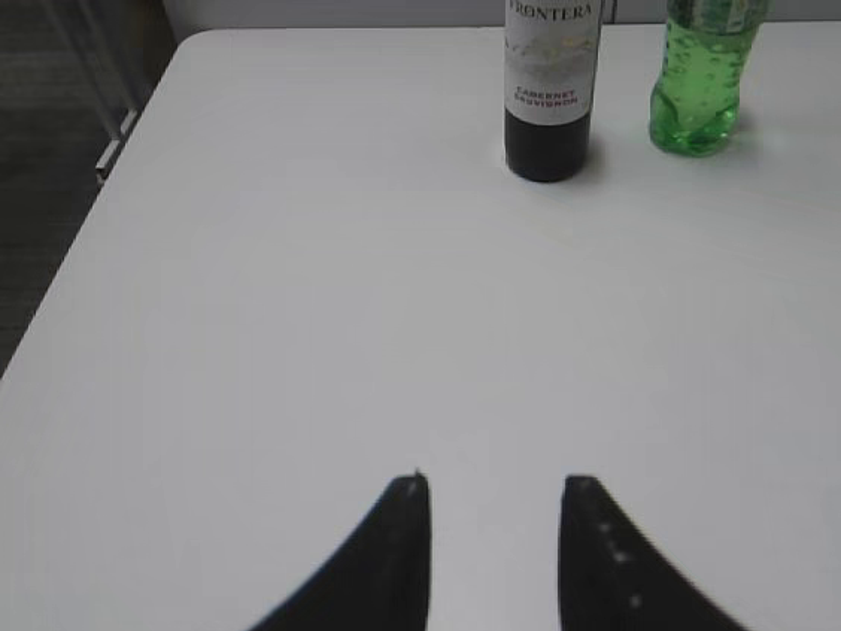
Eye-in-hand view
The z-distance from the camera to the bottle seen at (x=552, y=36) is 47cm.
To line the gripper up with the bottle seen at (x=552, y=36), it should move 4cm to the right and 9cm up.
